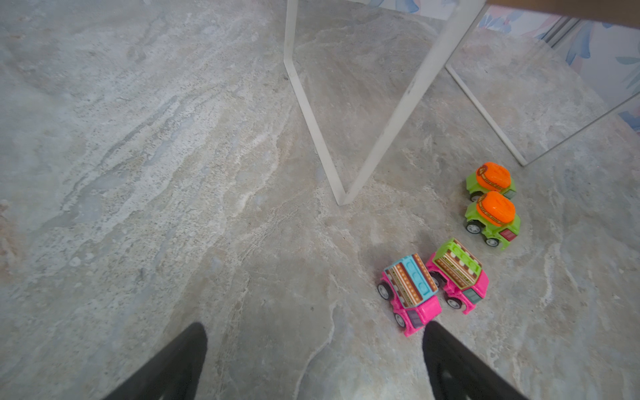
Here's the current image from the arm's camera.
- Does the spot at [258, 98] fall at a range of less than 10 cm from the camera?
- no
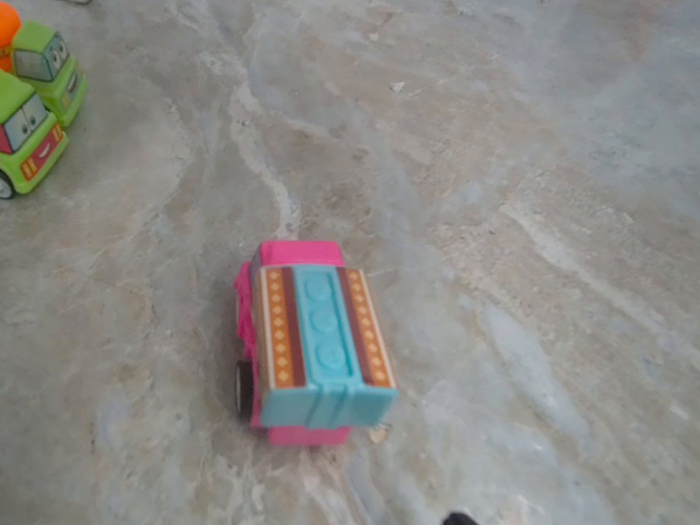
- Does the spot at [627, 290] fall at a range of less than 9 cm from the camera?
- no
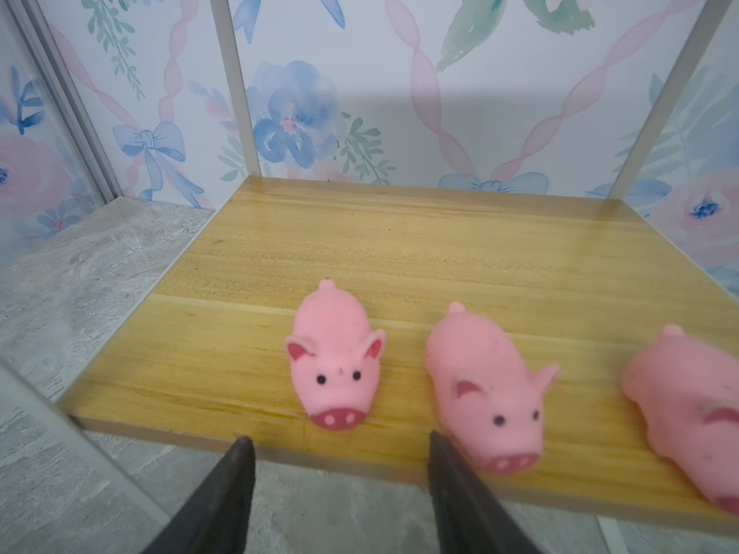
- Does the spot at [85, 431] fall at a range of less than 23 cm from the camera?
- yes
